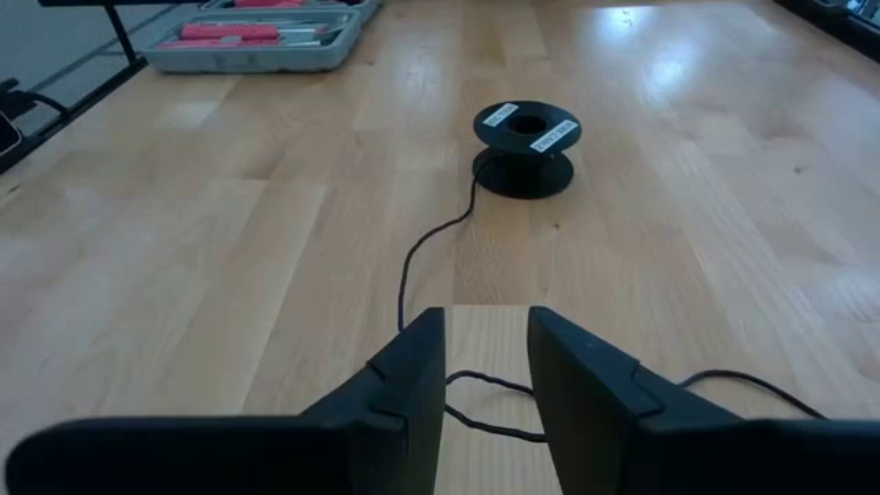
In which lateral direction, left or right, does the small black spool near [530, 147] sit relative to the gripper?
Right, that's it.

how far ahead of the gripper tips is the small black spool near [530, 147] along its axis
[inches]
About 6.8 in along the axis.

